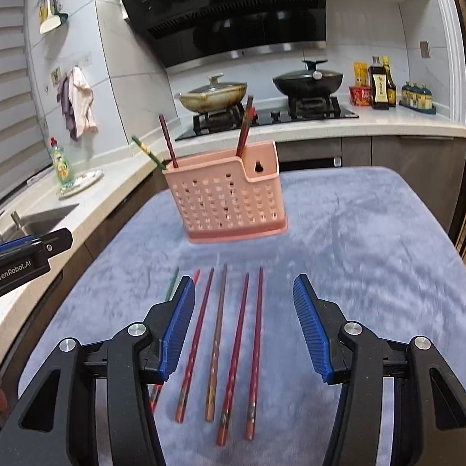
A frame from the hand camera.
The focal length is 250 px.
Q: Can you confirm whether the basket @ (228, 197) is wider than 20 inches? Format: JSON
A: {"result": false}
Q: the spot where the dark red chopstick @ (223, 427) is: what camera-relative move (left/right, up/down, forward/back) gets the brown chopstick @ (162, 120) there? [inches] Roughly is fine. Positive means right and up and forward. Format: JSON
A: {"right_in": 5, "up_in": -15, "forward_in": -9}
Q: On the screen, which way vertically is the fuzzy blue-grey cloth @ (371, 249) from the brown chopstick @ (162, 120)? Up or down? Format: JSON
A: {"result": "down"}
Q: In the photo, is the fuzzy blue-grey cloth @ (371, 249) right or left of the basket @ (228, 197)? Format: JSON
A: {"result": "right"}
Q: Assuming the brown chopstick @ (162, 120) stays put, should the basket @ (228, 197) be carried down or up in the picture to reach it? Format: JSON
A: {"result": "up"}
